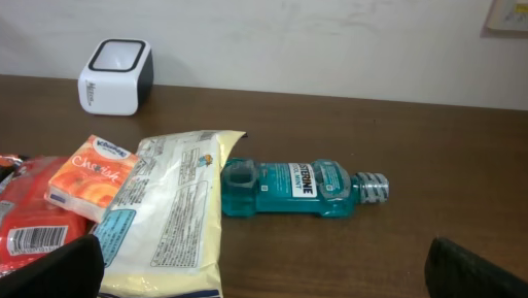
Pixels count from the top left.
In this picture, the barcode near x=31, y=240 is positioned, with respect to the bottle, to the left.
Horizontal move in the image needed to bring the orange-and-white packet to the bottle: right.
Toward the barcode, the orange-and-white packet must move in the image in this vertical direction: down.
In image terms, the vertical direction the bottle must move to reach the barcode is down.
